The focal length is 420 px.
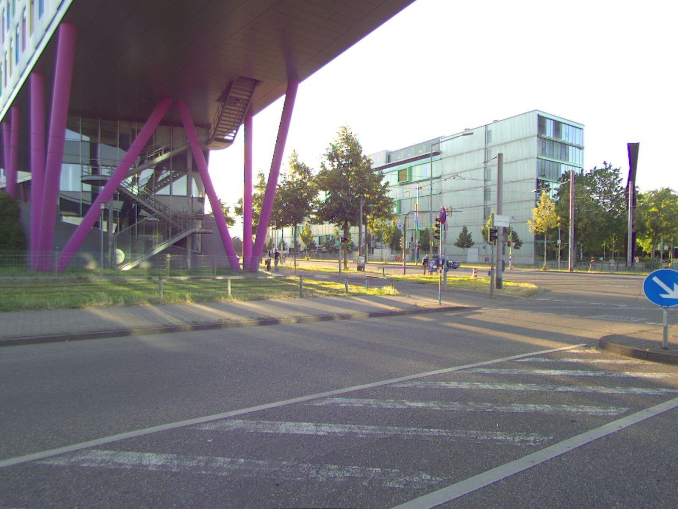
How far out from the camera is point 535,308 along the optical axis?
13.4 meters

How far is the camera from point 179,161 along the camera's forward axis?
34.6 metres

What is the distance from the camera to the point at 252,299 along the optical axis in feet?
42.2

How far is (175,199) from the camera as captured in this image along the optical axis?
114ft

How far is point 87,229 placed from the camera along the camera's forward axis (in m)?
32.3

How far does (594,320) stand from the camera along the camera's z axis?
10695 mm

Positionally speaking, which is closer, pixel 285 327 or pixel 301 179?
pixel 285 327

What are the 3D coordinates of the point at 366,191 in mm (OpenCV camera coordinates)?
(2442, -5495, 38108)

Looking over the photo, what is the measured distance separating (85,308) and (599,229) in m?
74.0

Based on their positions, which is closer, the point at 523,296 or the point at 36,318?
the point at 36,318

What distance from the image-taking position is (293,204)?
46.5m

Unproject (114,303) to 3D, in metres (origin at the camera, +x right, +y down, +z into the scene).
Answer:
(-6.13, 1.29, 11.12)

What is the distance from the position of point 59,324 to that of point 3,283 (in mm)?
12961

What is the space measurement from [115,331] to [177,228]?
25.0 m

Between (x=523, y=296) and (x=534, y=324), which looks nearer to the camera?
(x=534, y=324)

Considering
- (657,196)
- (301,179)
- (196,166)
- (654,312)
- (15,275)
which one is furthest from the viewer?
(657,196)

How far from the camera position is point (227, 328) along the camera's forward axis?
899 cm

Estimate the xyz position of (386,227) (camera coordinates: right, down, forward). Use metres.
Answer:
(6.66, -3.64, 59.18)

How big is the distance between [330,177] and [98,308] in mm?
28604

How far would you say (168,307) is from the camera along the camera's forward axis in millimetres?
10654

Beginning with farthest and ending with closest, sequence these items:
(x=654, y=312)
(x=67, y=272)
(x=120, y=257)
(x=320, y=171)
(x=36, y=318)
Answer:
(x=320, y=171)
(x=120, y=257)
(x=67, y=272)
(x=654, y=312)
(x=36, y=318)

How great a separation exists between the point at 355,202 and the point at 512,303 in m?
23.2

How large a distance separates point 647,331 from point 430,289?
35.8ft
